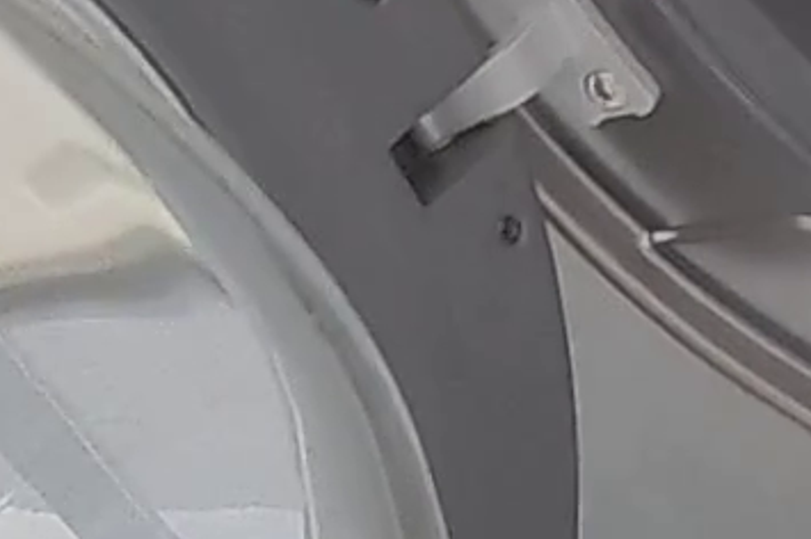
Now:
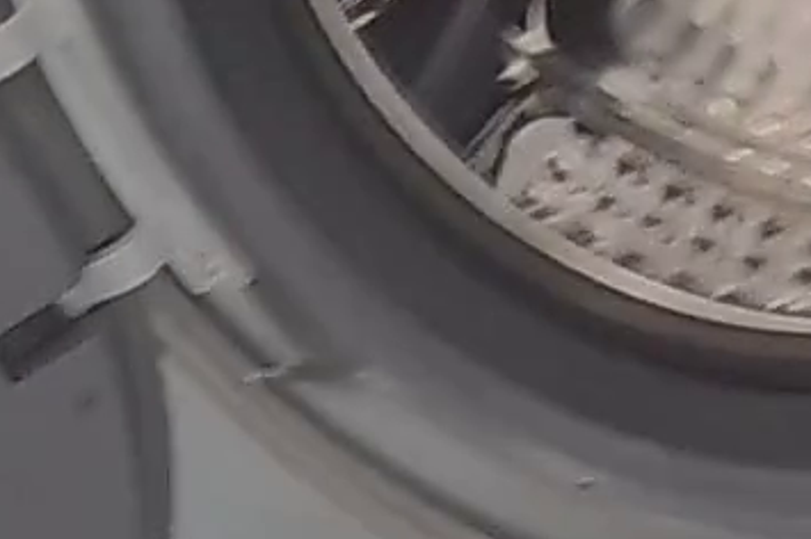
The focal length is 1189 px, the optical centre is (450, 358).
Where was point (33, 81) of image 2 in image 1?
out of view
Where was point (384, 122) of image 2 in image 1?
out of view
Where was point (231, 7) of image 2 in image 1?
out of view
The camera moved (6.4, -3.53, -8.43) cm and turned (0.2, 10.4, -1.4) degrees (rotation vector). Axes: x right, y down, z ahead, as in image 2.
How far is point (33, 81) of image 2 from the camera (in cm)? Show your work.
Same point in image 1: out of view, so can't triangulate
Depth ≈ 33.8 cm
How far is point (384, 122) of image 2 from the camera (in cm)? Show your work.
Same point in image 1: out of view, so can't triangulate
Depth ≈ 39.6 cm
